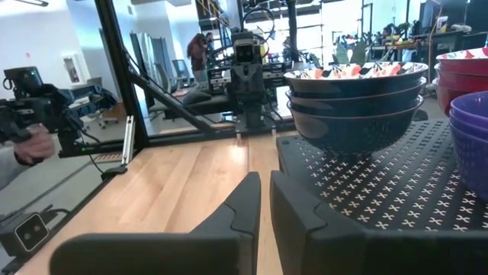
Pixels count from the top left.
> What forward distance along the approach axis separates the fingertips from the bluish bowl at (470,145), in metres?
0.056 m more.
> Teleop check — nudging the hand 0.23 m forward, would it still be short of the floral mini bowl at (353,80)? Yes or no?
No
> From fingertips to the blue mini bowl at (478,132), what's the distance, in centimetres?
It measures 14.7 cm.
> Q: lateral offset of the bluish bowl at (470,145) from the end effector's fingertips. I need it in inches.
Estimate: 5.5 in to the right.
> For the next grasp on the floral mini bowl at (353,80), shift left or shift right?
It's right for the floral mini bowl at (353,80).
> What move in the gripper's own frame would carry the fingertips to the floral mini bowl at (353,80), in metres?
Move the gripper 0.076 m to the right, 0.031 m up and 0.100 m forward.
